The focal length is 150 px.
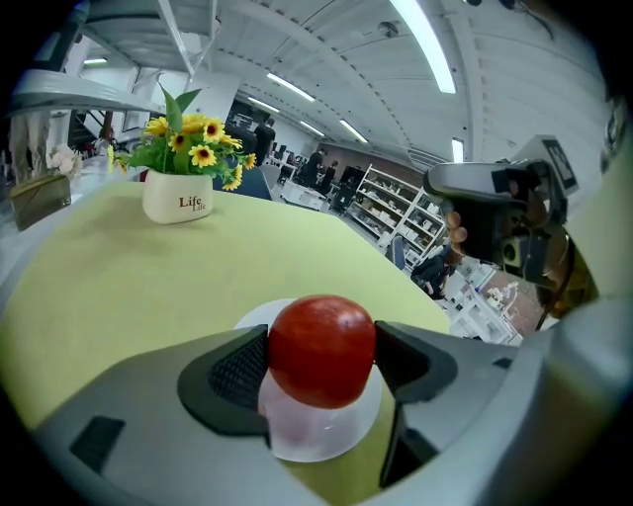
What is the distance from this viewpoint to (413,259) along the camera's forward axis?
3.616 meters

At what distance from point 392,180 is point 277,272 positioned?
518.3cm

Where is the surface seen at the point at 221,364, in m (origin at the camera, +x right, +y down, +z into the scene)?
(-0.037, 0.043, 0.043)

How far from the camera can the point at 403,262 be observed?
94.6cm

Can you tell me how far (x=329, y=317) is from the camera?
2.70 inches

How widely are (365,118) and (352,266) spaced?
184.67 inches

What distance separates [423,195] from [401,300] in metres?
4.538

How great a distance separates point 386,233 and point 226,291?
4.423m

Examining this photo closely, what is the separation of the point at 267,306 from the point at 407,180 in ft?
17.211

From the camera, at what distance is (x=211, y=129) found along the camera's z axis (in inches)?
5.53

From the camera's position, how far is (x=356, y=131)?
12.097 feet

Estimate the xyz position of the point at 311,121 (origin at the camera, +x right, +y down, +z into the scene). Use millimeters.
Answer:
(-313, -4927, 4536)

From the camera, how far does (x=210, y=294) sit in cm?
13.6

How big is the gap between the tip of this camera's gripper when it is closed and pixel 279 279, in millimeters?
116

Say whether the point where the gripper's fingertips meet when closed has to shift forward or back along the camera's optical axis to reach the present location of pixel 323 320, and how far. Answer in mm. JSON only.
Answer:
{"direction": "back", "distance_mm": 42}

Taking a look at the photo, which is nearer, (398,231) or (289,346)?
(289,346)

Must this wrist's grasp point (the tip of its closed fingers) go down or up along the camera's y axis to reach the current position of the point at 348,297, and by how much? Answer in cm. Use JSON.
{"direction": "down", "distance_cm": 2.3}

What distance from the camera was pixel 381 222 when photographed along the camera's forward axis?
452.4 centimetres

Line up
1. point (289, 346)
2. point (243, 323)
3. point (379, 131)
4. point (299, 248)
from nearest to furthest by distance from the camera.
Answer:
1. point (289, 346)
2. point (243, 323)
3. point (299, 248)
4. point (379, 131)

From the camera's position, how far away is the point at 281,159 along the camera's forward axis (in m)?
4.223

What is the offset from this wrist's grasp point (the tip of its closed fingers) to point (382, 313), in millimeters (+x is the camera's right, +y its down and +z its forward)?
(104, 56, 134)

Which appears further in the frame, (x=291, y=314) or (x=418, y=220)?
(x=418, y=220)

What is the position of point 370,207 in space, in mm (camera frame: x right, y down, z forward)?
(1689, -1507, 4707)

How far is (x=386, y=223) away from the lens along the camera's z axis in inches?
170.97

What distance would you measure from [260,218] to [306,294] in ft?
0.718

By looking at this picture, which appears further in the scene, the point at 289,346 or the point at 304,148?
the point at 304,148

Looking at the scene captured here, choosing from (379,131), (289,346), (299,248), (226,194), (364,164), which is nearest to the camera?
(289,346)
